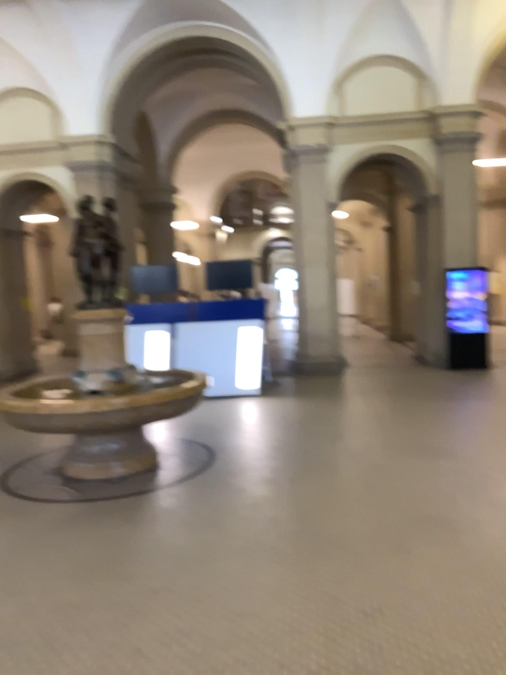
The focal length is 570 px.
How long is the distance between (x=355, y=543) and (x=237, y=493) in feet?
3.98

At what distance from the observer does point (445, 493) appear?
429cm

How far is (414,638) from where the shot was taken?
100 inches

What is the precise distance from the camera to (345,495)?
4332 millimetres

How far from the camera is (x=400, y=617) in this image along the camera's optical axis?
271cm

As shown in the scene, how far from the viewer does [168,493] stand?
4.51m

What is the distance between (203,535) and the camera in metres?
3.72

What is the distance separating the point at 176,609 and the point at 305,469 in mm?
2274

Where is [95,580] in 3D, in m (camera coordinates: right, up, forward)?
(-0.88, -1.41, 3.20)

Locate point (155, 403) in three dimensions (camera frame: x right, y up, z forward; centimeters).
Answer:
(-80, -61, 472)

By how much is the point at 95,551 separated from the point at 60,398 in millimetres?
1399

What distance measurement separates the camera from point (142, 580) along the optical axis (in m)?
3.17

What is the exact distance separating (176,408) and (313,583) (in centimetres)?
216

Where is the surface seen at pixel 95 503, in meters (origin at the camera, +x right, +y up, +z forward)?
(-1.21, -1.33, 4.38)

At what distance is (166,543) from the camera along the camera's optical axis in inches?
143

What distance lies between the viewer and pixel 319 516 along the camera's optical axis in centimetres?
396
